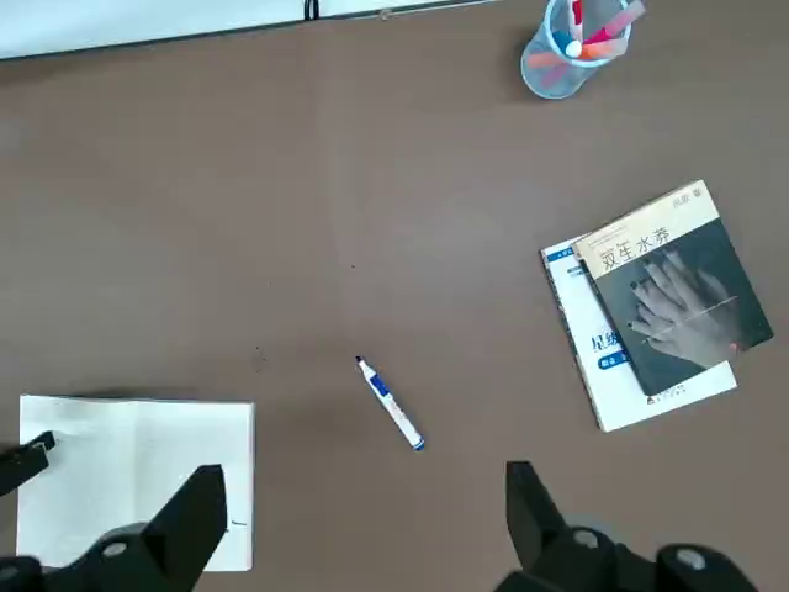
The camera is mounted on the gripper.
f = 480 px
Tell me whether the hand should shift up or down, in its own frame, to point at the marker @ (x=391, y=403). down
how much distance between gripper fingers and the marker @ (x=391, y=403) 43.3 centimetres
